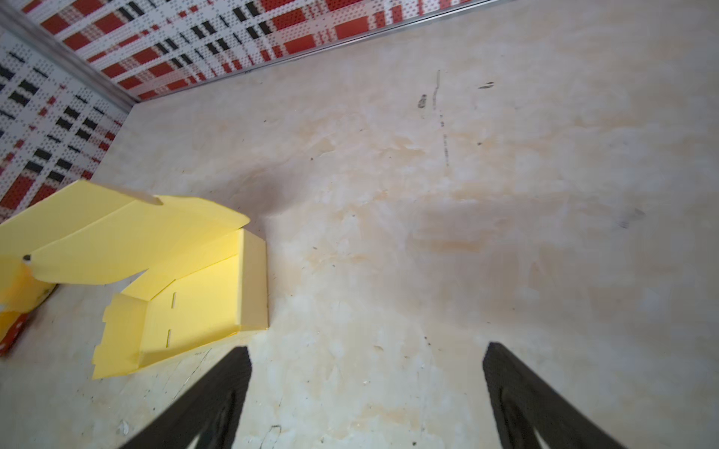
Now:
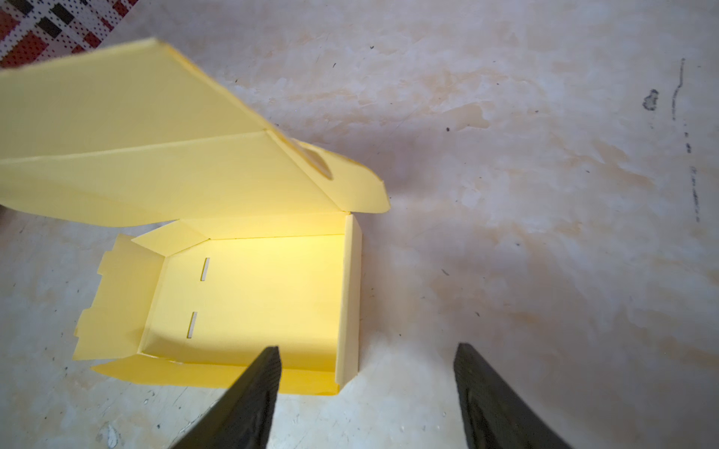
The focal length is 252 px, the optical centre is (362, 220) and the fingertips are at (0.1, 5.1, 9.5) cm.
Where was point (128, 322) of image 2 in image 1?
[127, 349]
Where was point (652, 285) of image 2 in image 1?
[425, 212]
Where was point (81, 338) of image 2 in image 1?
[96, 365]
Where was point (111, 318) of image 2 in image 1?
[114, 347]
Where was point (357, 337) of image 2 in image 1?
[264, 307]
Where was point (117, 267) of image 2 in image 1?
[115, 314]
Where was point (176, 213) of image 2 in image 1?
[139, 264]
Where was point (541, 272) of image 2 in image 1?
[366, 227]
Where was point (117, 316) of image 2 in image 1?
[119, 346]
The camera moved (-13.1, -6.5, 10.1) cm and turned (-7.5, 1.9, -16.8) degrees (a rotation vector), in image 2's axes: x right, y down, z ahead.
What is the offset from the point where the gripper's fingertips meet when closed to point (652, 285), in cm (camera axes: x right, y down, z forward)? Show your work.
Match in image 1: (425, 212)
Lens distortion: small
Corrected for the turn = (425, 212) rotated by (7.5, -1.9, 16.8) degrees = (421, 197)
Disparity in x = 421 − 652 = -231 px
Pixels from centre = 421 − 362 = 59 px
Depth = (focal length × move right − pixels from centre × move ahead) ÷ disparity = (252 × (-13.1) − 59 × 10.1) ÷ (-231) = (-3301.2 − 595.9) ÷ (-231) = -3897.1 ÷ (-231) = 16.9 cm
Right of the camera ≈ 19.5 cm
Down from the camera ≈ 4.1 cm
Offset = (right, down, depth) − fingertips = (19.5, 4.1, 16.9) − (0.1, 5.1, 9.5) = (19.4, -1.0, 7.4) cm
Between the fingers? no
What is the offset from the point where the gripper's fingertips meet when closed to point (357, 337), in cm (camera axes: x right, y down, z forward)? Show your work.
Match in image 1: (264, 307)
Lens distortion: small
Corrected for the turn = (264, 307) rotated by (7.5, -1.9, 16.8) degrees = (241, 241)
Disparity in x = 241 − 357 = -116 px
Pixels from centre = 241 − 362 = -121 px
Depth = (focal length × move right − pixels from centre × move ahead) ÷ disparity = (252 × (-13.1) − (-121) × 10.1) ÷ (-116) = (-3301.2 − (-1222.1)) ÷ (-116) = -2079.1 ÷ (-116) = 17.9 cm
Right of the camera ≈ -0.4 cm
Down from the camera ≈ 7.8 cm
Offset = (right, down, depth) − fingertips = (-0.4, 7.8, 17.9) − (0.1, 5.1, 9.5) = (-0.5, 2.7, 8.4) cm
Between the fingers? no
